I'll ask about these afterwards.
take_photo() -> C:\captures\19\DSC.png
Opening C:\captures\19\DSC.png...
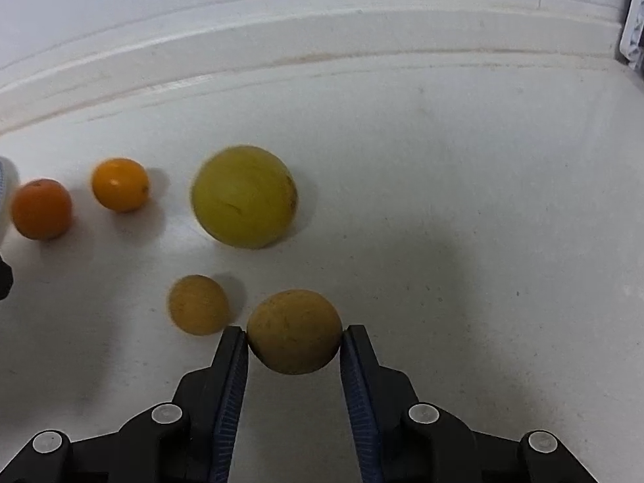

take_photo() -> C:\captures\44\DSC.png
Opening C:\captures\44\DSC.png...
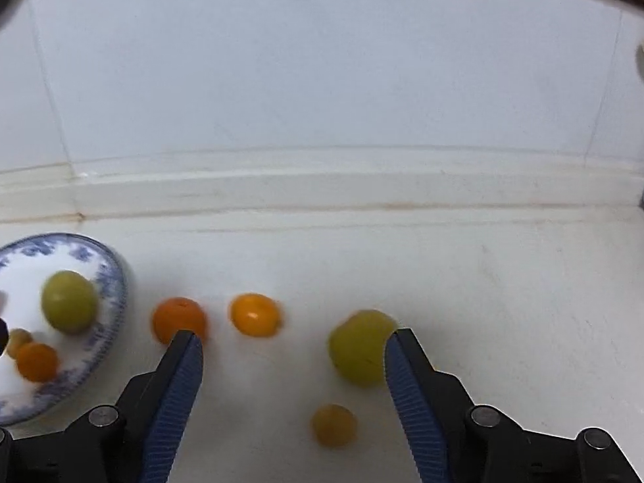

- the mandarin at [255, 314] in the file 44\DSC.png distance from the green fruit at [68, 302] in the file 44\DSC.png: 13.9 centimetres
